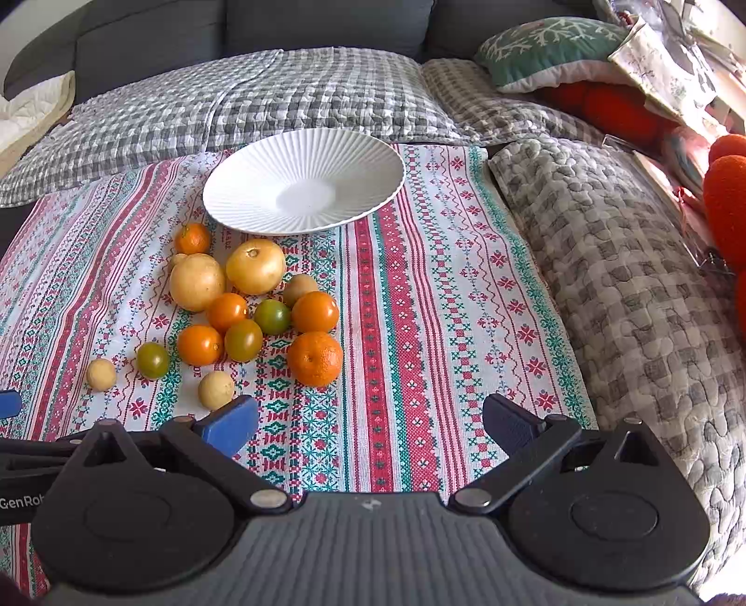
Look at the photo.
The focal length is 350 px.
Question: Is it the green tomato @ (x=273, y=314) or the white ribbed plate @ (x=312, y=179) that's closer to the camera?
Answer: The green tomato.

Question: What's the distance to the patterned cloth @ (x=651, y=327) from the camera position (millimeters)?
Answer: 208 mm.

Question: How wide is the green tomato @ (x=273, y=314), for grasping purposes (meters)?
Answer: 0.029 m.

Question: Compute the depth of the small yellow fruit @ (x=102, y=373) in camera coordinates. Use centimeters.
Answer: 21.1 cm.

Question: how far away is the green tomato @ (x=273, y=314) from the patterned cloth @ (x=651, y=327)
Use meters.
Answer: 0.298 m.

